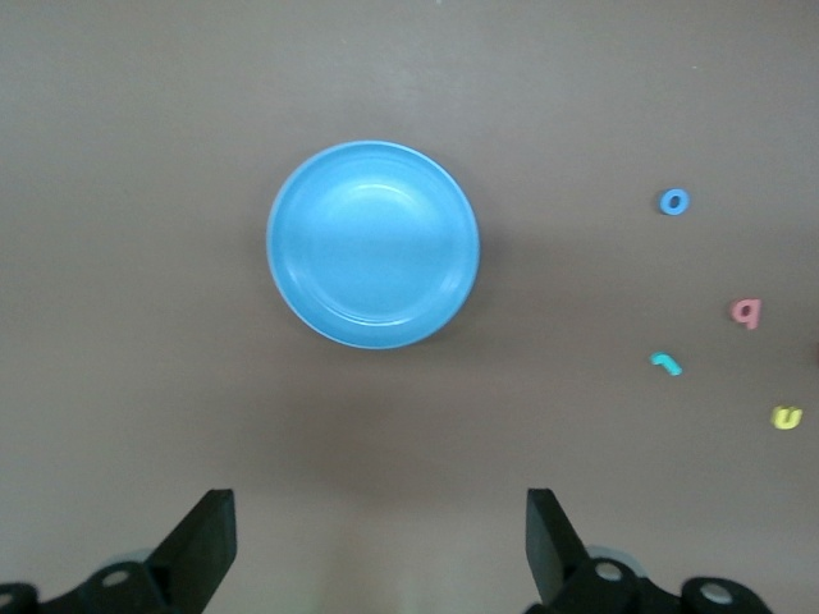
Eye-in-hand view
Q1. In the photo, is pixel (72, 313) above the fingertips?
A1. Yes.

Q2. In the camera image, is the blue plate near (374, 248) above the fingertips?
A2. Yes.

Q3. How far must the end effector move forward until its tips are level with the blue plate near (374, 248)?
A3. About 331 mm.

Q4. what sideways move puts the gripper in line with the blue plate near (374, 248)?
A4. Left: 29 mm.

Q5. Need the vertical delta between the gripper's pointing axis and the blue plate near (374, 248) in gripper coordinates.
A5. Up: 96 mm.

